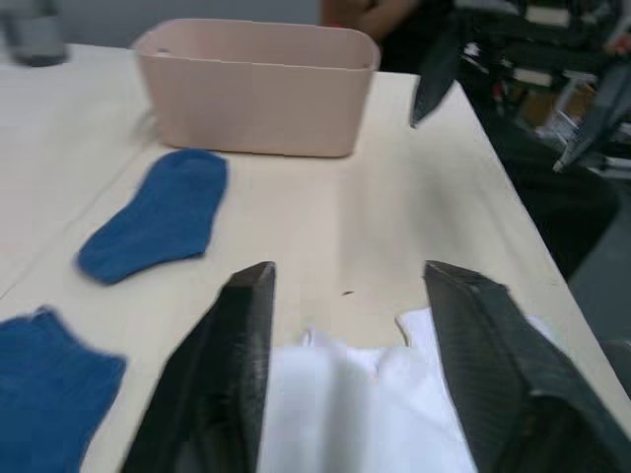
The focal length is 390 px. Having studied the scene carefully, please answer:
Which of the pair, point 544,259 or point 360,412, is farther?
point 544,259

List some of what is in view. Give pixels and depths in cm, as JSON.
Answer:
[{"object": "white sock", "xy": [365, 415], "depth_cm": 20.0}]

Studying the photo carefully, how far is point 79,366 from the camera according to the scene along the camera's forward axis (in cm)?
20.8

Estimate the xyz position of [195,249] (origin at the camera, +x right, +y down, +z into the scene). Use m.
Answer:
(-0.087, 0.010, 0.286)

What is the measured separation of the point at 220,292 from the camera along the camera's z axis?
0.077m

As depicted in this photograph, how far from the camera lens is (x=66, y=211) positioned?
32.8 cm

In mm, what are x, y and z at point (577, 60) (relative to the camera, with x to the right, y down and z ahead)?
(138, -92, 199)

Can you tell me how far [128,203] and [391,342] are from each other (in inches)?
9.97

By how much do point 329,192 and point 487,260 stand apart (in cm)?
15.1

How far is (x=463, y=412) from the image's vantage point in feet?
0.242

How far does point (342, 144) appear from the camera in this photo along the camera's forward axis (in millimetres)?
398

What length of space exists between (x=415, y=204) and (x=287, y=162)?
140 millimetres

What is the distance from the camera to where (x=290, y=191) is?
0.367m

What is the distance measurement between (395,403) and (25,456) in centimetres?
17.5

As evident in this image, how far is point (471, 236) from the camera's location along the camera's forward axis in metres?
0.328

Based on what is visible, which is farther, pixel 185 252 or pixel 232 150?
pixel 232 150

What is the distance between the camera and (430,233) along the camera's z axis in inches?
12.92

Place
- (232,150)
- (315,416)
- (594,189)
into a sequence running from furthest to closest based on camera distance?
(594,189) > (232,150) > (315,416)
